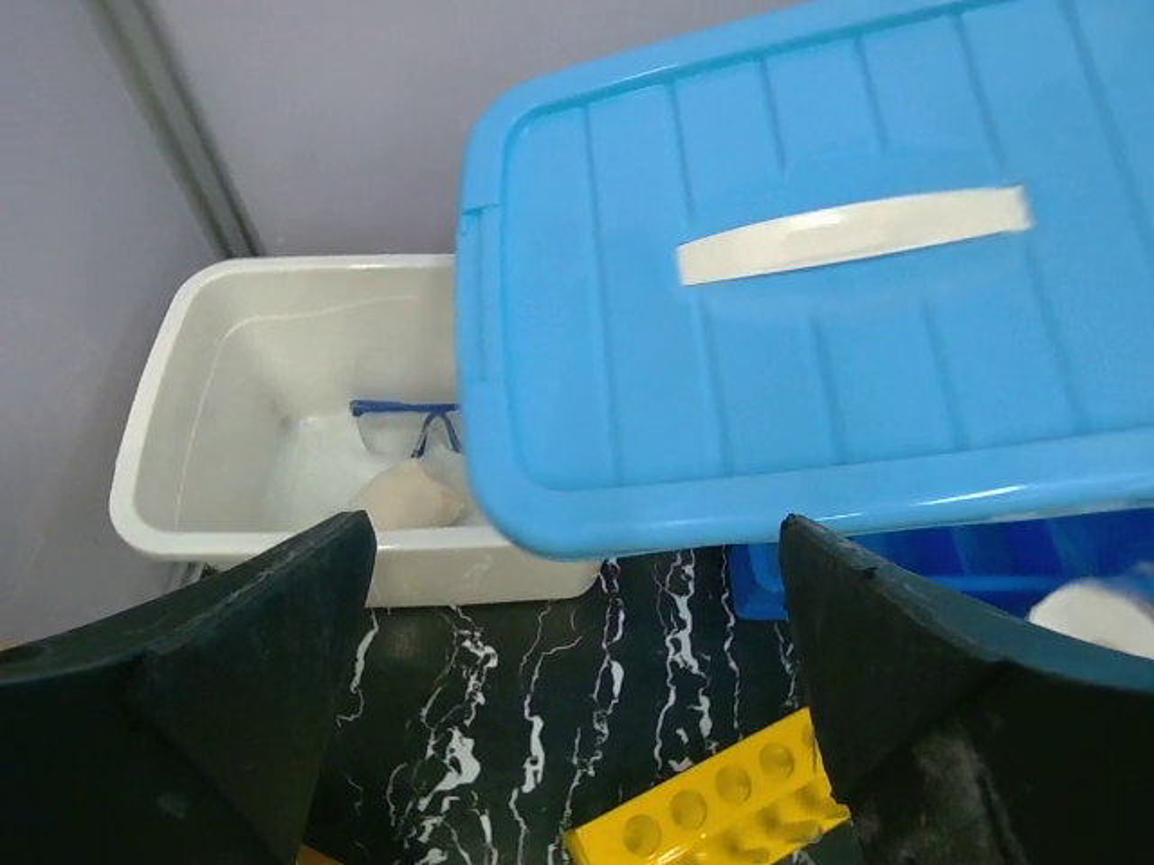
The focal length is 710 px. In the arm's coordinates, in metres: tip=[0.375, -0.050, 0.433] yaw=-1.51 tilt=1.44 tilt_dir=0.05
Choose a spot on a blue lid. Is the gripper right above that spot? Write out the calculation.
Blue lid: at (951, 382)
Going straight down, the gripper lands at: (549, 787)
Offset right in the picture ~ 0.141 m
Offset up in the picture ~ 0.093 m
Picture right, in the arm's axes = (cos(yaw), sin(yaw)) = (cos(-1.51), sin(-1.51)) = (0.061, -0.998)
Picture up, in the arm's axes = (-sin(yaw), cos(yaw)) = (0.998, 0.061)
Move = offset right * picture right + offset up * picture up = 0.141 * (0.061, -0.998) + 0.093 * (0.998, 0.061) = (0.101, -0.135) m
Target = tip + move = (0.375, -0.050) + (0.101, -0.135) = (0.476, -0.185) m
Length of the move = sqrt(0.101**2 + (-0.135)**2) = 0.169 m
Lined up (within 0.02 m)? 0.169 >= 0.02, so no
